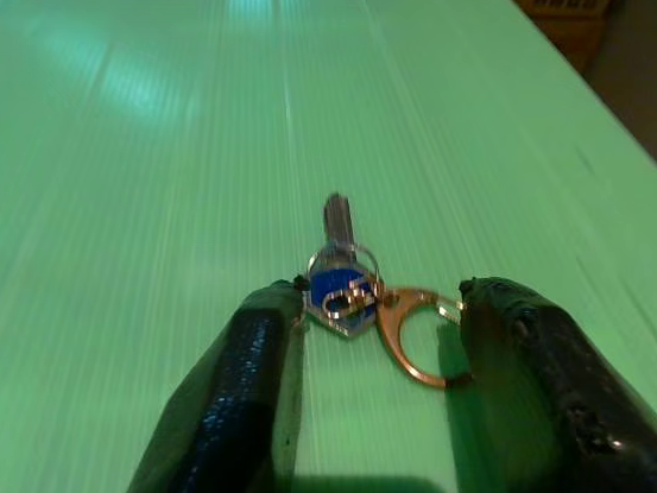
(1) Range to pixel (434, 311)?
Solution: The camera depth at pixel (434, 311) is 4.6 in.
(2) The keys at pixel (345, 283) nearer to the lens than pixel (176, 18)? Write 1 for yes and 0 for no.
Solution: 1
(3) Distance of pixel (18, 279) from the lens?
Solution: The picture puts pixel (18, 279) at a depth of 4.7 in.
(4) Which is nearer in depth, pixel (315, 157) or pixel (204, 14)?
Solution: Of the two, pixel (315, 157) and pixel (204, 14), the one nearest the camera is pixel (315, 157).
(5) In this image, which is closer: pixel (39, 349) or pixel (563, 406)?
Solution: When pixel (39, 349) and pixel (563, 406) are compared by distance to the camera, the closer is pixel (563, 406).
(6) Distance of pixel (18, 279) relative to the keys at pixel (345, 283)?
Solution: A string stretched from the keys at pixel (345, 283) to pixel (18, 279) would measure 3.2 in.
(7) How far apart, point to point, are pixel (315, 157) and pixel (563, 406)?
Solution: Measured point to point, pixel (315, 157) and pixel (563, 406) are 4.4 in apart.
